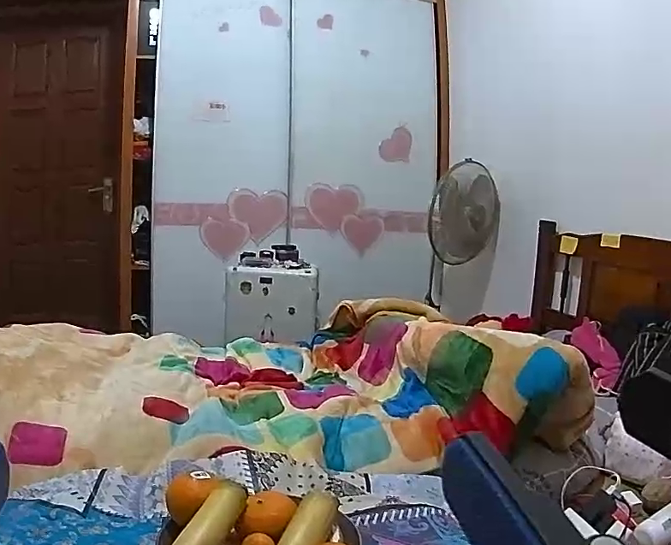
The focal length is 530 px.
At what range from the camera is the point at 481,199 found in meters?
2.081

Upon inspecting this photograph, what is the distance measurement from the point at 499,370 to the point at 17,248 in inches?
101.10

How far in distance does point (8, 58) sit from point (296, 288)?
6.799ft

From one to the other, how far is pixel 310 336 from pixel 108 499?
1.439 meters

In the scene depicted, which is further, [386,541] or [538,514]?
[386,541]

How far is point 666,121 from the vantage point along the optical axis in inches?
51.62

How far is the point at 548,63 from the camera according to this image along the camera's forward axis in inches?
71.19

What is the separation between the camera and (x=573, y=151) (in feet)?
5.700

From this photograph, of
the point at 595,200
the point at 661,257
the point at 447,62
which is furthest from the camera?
the point at 447,62

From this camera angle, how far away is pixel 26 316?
2519 millimetres

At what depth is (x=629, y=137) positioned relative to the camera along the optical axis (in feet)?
4.812

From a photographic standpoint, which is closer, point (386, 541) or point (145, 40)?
point (386, 541)

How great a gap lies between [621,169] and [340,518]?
149.7 centimetres

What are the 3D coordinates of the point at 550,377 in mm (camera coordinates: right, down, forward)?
(373, 172, 833)

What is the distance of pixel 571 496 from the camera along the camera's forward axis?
0.872 metres

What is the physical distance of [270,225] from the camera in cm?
234.1

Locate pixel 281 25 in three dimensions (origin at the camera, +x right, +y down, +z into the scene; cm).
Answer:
(-21.0, -114.8, 225.1)
